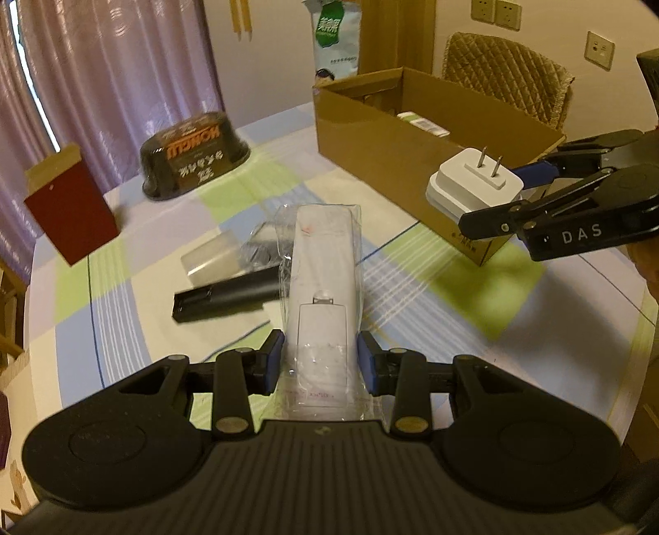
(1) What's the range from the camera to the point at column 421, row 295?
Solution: Close to 0.313 m.
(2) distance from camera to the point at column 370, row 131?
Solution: The depth is 0.367 m.
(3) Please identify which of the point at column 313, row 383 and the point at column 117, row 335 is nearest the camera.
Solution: Looks like the point at column 313, row 383.
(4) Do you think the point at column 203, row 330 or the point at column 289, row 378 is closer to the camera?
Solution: The closer one is the point at column 289, row 378.
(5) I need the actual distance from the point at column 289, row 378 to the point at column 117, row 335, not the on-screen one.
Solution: I'd say 0.280 m.
